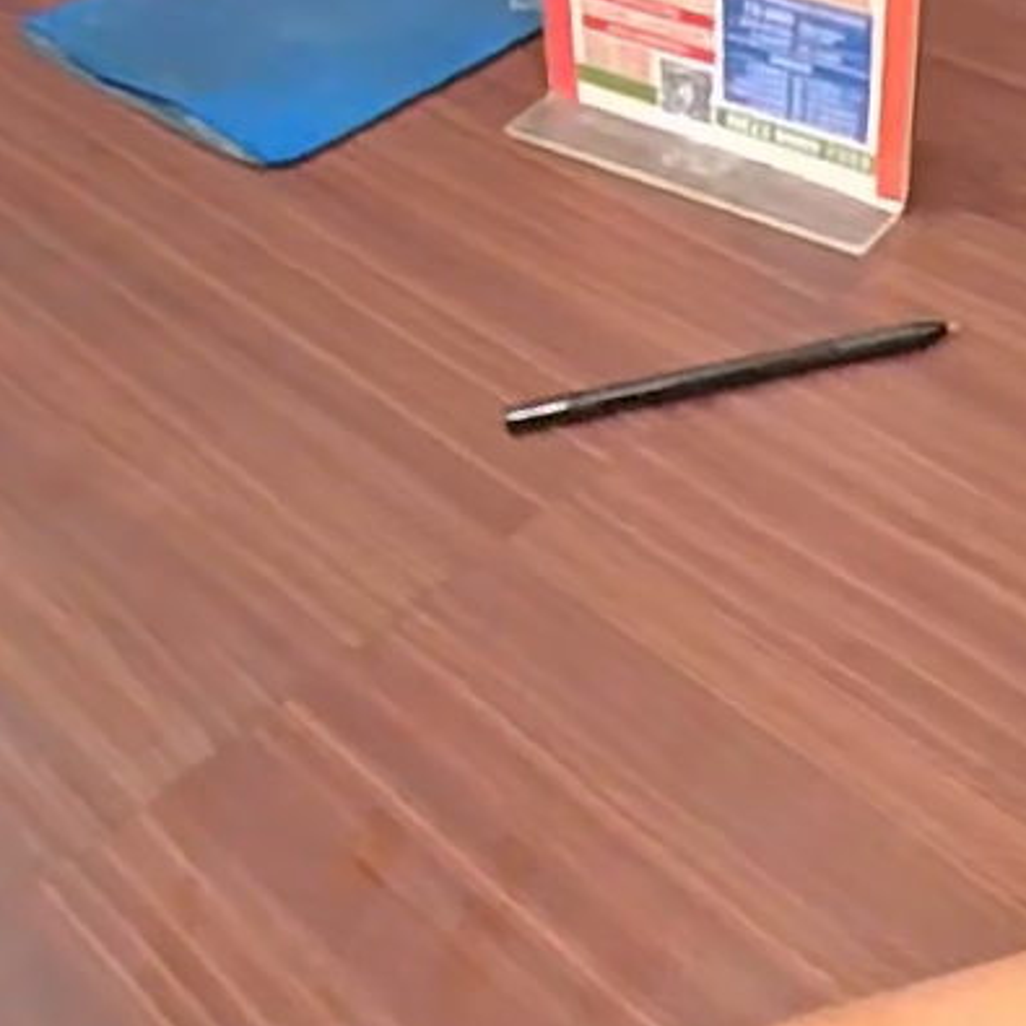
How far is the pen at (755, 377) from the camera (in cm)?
50.0
